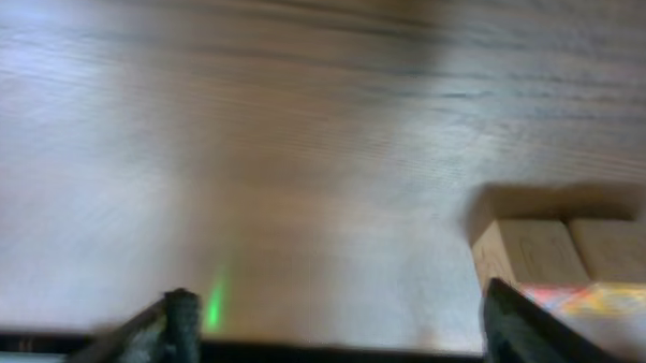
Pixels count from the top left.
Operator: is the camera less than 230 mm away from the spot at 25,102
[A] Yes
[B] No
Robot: A
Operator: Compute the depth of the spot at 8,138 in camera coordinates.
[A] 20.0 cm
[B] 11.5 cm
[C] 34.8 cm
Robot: B
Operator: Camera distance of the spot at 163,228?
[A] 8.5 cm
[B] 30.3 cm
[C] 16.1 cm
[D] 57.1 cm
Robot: C
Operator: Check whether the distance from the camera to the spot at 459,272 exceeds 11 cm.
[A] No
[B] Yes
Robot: B
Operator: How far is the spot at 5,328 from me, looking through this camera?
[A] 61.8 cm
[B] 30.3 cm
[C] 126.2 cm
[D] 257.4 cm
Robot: B
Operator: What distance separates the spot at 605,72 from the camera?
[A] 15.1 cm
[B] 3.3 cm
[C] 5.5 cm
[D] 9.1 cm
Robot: D
